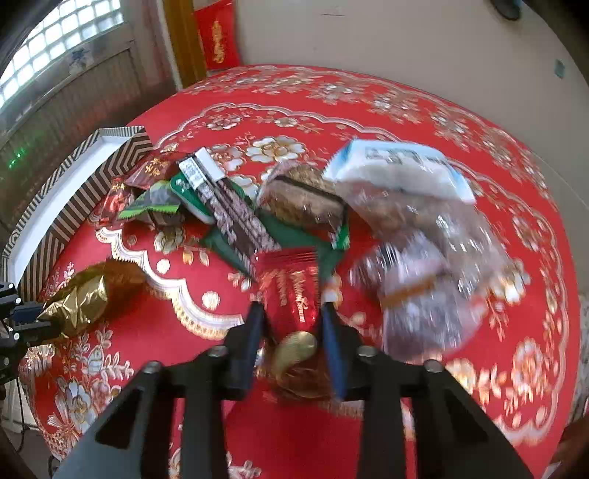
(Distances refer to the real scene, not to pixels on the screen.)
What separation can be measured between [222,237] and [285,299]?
0.065 metres

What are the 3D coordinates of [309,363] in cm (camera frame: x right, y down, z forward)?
(0.9, 5.8, 10.4)

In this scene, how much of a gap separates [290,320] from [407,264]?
64 millimetres

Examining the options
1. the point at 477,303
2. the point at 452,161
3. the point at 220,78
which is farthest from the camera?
the point at 220,78

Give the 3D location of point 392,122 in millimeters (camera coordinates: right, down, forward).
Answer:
(136, -171, 251)

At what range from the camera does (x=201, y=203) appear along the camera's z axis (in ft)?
0.475

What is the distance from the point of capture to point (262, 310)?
4.38 inches

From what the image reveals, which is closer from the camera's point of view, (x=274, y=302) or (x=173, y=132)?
(x=274, y=302)

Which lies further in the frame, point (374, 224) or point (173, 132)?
point (173, 132)

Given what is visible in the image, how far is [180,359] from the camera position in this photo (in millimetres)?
115

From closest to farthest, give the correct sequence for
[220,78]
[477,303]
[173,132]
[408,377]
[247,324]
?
[408,377] → [247,324] → [477,303] → [173,132] → [220,78]

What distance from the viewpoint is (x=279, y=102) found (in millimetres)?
290

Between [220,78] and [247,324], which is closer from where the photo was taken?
[247,324]

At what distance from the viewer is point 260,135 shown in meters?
0.236

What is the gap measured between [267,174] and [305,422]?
191mm

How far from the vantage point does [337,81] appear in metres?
0.349

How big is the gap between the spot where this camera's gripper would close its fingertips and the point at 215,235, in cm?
7.4

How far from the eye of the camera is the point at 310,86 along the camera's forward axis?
1.083 feet

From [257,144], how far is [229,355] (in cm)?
21.3

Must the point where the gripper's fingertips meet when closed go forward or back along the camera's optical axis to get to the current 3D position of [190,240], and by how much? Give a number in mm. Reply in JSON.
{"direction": "forward", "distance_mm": 32}

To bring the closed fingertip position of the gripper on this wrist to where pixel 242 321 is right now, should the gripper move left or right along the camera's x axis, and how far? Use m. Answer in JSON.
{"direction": "left", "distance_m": 0.030}

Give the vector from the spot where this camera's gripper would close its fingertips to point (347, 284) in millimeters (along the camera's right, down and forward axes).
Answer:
(33, -14, 7)

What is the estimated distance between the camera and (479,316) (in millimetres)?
114

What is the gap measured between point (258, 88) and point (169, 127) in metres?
0.177

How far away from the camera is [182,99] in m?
0.365

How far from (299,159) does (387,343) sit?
17.5cm

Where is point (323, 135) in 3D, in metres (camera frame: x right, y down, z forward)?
(0.035, -0.127, 0.230)
